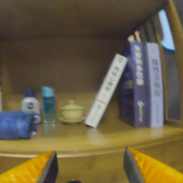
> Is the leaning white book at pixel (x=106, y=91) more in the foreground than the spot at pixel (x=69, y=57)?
yes
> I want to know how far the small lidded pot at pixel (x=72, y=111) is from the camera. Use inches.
20.1 in
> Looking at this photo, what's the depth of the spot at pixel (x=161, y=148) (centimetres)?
29.1 cm
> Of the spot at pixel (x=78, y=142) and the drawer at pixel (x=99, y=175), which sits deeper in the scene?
the spot at pixel (x=78, y=142)
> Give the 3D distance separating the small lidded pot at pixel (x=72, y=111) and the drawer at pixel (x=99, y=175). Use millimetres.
274 mm
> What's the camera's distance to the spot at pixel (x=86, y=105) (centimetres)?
62.4 cm
